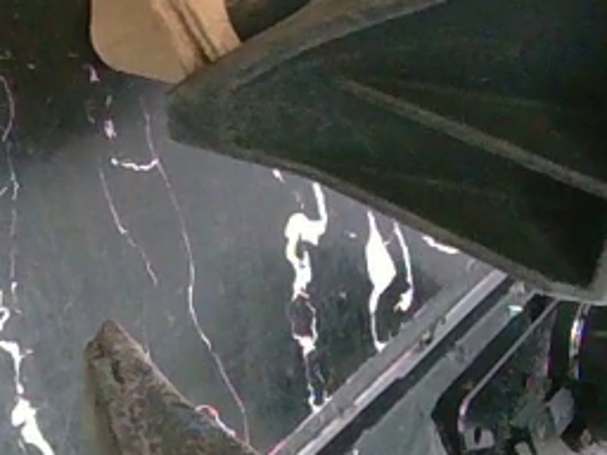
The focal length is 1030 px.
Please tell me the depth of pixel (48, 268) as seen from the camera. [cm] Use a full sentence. The estimated depth of pixel (48, 268) from the camera is 22.4 centimeters.
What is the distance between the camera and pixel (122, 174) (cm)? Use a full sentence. The estimated depth of pixel (122, 174) from the camera is 24.3 centimeters.
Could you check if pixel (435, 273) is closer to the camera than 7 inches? no
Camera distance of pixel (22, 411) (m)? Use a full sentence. Along the camera's viewing axis, pixel (22, 411) is 0.217 meters out.
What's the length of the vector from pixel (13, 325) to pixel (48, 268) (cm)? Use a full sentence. Measured point to point, pixel (13, 325) and pixel (48, 268) are 1.6 centimeters apart.
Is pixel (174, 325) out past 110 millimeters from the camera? yes
